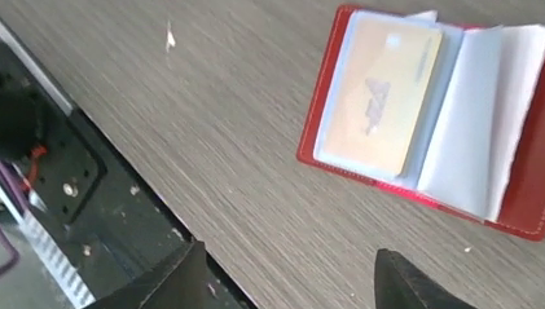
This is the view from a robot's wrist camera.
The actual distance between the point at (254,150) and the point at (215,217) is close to 59 millimetres.
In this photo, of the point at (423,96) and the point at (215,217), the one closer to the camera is the point at (423,96).
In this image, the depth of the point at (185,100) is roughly 429 millimetres.
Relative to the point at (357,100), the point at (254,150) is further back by 53 millimetres.
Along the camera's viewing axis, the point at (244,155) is 398 millimetres out.
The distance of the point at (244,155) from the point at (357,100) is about 98 millimetres.
